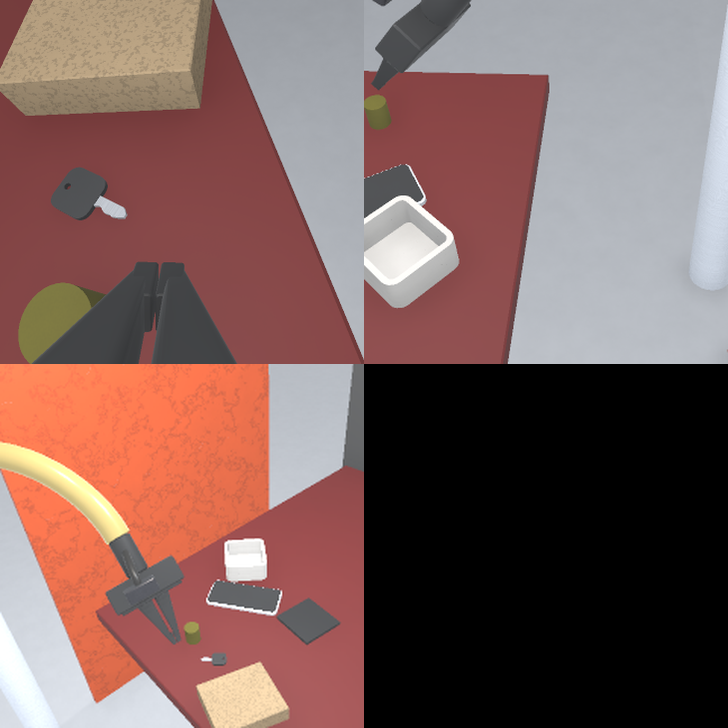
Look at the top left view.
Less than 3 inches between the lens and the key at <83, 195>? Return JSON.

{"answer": false}

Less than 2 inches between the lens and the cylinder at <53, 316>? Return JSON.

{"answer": false}

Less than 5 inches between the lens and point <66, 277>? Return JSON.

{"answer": false}

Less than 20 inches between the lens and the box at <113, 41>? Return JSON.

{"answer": true}

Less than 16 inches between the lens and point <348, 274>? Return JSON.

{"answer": false}

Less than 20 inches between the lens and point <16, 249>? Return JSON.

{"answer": true}

